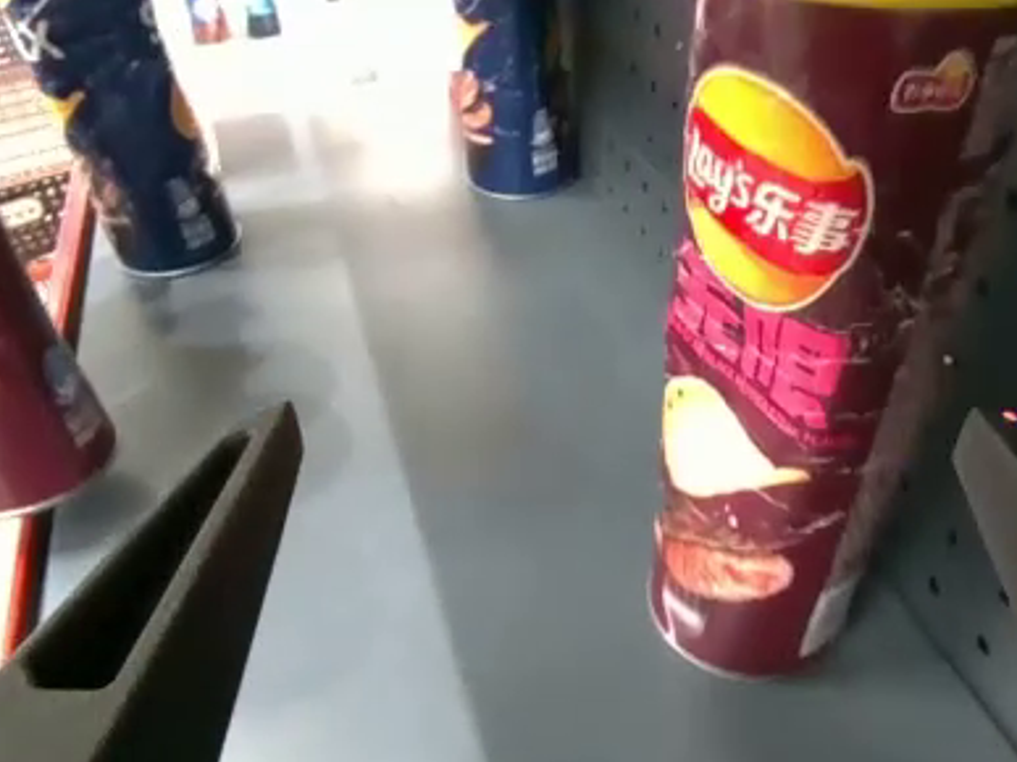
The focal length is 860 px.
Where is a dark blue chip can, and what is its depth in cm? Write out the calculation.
Position in the image: (85, 27)
Edge pixels: (68, 142), (183, 97)
Size in the image = sqrt((183 - 68)^2 + (142 - 97)^2) = 123 px
Actual size ≈ 5.7 cm
Depth = focal length * actual size / size in the image = 860 * 5.7 / 123 = 39.9 cm
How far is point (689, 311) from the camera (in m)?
0.212
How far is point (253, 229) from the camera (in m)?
0.496
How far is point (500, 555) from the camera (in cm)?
32.4
